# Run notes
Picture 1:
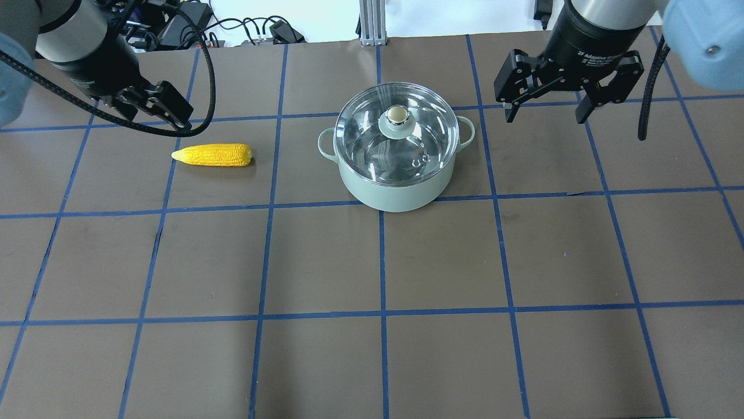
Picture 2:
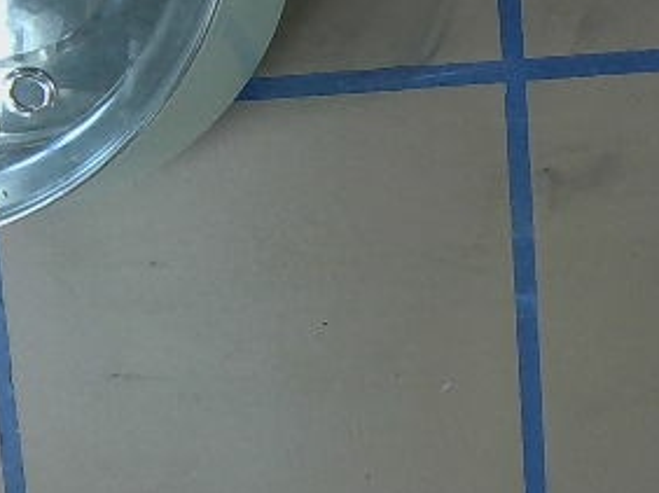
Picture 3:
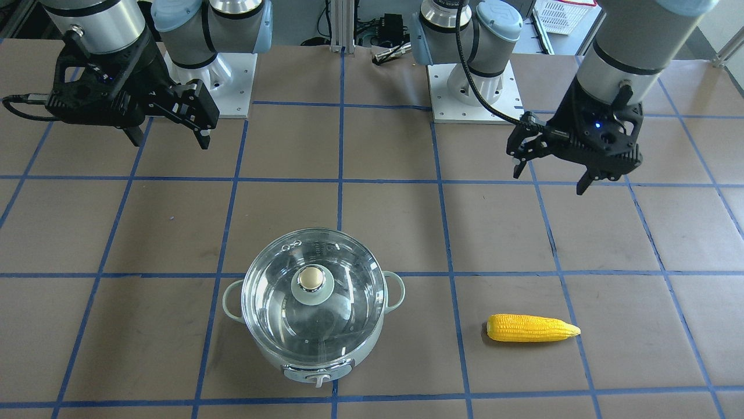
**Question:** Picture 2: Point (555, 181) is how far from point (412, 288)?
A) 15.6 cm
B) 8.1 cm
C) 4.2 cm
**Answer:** B)

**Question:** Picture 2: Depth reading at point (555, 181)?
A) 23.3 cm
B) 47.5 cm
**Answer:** B)

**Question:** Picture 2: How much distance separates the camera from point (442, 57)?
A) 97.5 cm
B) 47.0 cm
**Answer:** B)

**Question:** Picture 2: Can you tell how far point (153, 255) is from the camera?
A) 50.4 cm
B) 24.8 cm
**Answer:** A)

